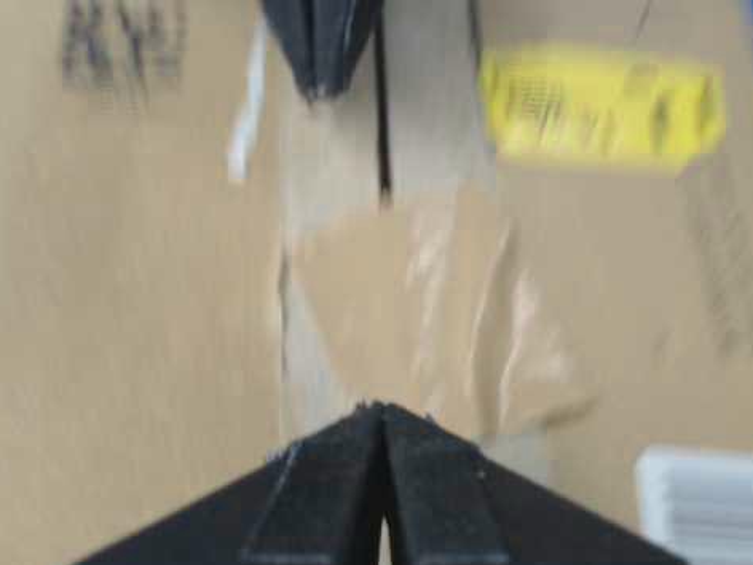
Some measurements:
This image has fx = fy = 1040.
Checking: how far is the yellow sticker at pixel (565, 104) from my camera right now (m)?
Looks like 0.255 meters.
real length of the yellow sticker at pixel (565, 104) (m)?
I make the yellow sticker at pixel (565, 104) about 0.061 meters.
